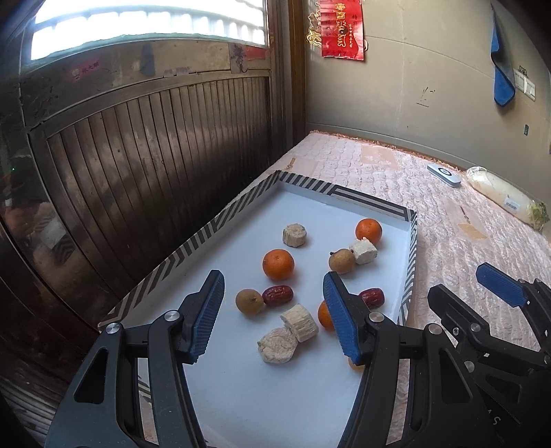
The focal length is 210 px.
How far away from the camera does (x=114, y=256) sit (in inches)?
10.03

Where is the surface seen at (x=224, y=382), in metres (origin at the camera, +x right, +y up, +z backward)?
(-0.040, -0.128, -0.136)

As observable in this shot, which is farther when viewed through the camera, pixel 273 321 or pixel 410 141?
pixel 410 141

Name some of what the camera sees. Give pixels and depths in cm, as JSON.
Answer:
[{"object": "tray", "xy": [240, 206], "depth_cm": 27.8}]

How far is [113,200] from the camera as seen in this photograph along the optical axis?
0.240 m

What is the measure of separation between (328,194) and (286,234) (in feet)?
0.345

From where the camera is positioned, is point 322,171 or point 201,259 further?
point 322,171

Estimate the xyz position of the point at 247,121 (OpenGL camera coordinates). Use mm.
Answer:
(-67, 279, -519)

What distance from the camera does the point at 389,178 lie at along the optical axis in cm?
39.1

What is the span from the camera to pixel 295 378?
13.8 cm

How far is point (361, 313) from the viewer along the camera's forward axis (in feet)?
0.259

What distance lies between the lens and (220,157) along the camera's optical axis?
0.462 metres

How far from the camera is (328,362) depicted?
0.147 meters

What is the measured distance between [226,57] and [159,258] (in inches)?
17.31

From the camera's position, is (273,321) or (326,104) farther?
(326,104)

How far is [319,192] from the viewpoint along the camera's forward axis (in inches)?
12.34

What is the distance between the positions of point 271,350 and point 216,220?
6.19 inches

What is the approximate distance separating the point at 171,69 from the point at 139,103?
81 mm
